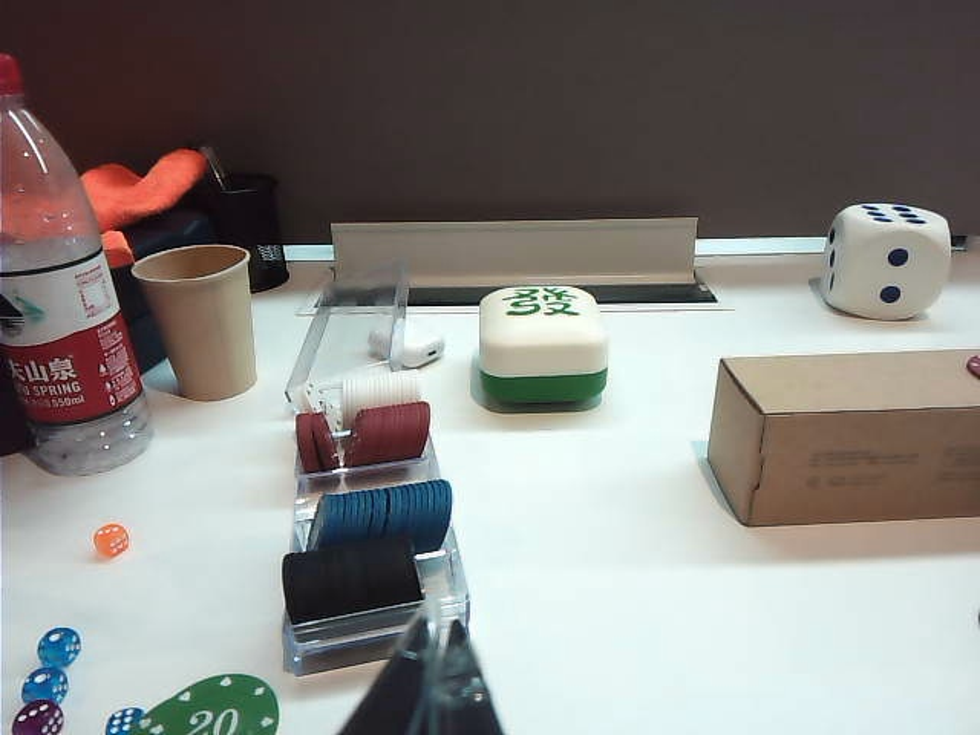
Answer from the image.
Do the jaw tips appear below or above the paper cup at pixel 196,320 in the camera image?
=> Below
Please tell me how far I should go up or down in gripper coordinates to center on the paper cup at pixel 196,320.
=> Down 12 cm
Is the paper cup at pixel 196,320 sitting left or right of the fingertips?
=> Left
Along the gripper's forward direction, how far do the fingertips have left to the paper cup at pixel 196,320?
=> 35 cm
